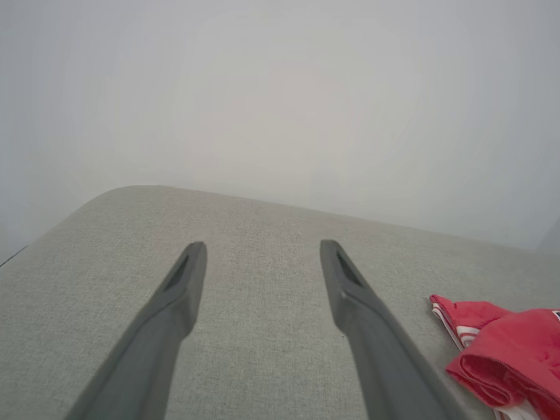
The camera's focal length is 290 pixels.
- the surface at column 501, row 173 depth: 0.656 metres
- camera range to the surface at column 267, row 20: 0.506 metres
- which farther the surface at column 488, row 297 vs the surface at column 288, row 69: The surface at column 288, row 69
